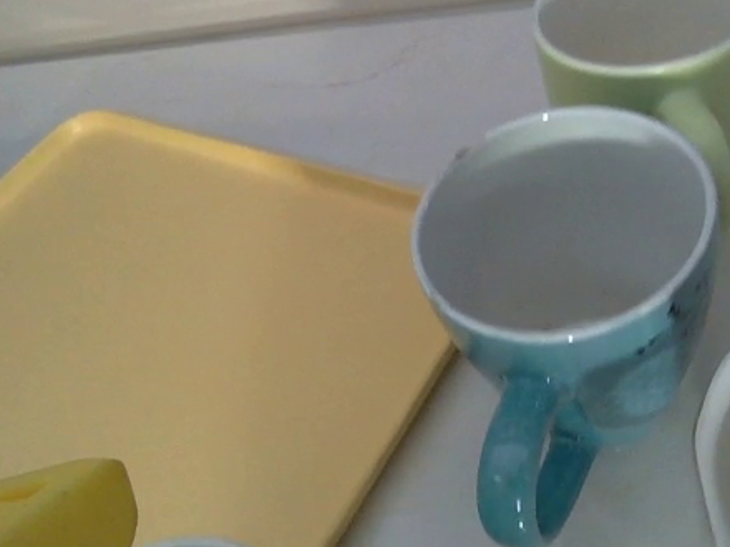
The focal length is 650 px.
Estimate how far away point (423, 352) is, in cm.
27.9
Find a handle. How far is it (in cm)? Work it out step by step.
Position in the image: (525, 493)
Endpoints: (498, 543), (560, 398)
Apparent size = sqrt((560 - 498)**2 + (543 - 398)**2) = 158 px
True size ~ 3.8 cm
Distance = focal length * true size / apparent size = 650 * 3.8 / 158 = 15.6 cm
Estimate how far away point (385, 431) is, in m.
0.261
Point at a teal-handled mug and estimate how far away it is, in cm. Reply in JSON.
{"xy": [566, 237], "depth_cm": 22.8}
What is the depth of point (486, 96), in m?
0.379
